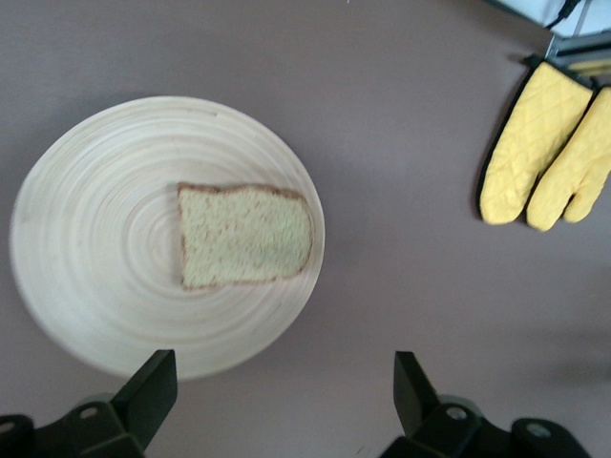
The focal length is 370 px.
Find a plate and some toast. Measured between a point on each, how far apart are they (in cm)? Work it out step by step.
Plate: at (86, 239), depth: about 36.7 cm
Toast: at (243, 236), depth: about 40.2 cm
Offset in the image plane: about 15.2 cm
Depth offset = 40.2 - 36.7 = 3.5 cm
Distance = sqrt(offset in the image plane^2 + depth offset^2) = sqrt(15.2^2 + 3.5^2) = 15.6 cm
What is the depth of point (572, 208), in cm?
60.2
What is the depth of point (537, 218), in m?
0.57
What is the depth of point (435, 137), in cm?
49.3
